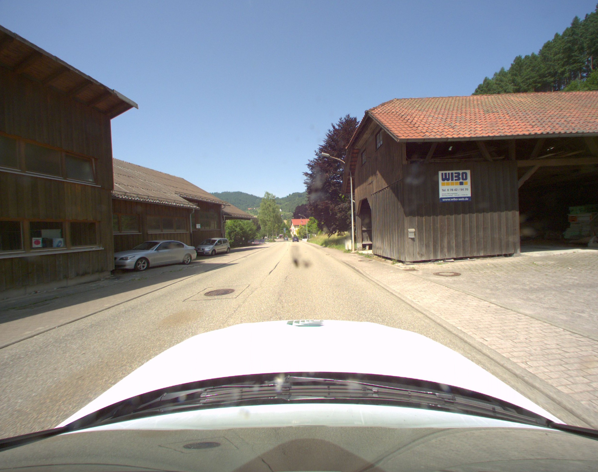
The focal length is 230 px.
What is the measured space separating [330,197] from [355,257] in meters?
16.6

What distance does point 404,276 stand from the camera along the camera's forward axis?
7.41m

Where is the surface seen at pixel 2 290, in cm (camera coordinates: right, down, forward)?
(-836, 151, 653)

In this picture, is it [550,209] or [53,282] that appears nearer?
[53,282]

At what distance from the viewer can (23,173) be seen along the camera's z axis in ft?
22.4

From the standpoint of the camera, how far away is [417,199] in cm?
923

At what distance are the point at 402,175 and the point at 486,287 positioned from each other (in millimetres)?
5284

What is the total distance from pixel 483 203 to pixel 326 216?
50.9ft

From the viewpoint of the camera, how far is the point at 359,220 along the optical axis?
17172 mm

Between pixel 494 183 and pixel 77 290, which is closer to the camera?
pixel 77 290

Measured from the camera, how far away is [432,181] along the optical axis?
30.1ft

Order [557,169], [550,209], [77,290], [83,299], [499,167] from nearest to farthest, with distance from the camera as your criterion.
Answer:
[83,299]
[77,290]
[499,167]
[557,169]
[550,209]

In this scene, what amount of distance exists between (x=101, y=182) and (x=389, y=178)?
39.9 feet

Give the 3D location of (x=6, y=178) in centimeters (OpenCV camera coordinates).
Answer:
(-833, -161, 659)

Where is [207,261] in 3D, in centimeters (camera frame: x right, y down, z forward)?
(-615, 169, 1542)

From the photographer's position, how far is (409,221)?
924 cm

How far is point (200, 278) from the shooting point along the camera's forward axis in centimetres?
913

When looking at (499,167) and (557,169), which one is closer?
(499,167)

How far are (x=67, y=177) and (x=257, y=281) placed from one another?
757 cm

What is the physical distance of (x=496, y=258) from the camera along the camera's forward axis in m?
9.18

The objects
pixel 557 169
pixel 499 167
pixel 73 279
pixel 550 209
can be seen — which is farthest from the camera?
pixel 550 209

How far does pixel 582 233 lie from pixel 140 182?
2864 cm

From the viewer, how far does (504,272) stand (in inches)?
270
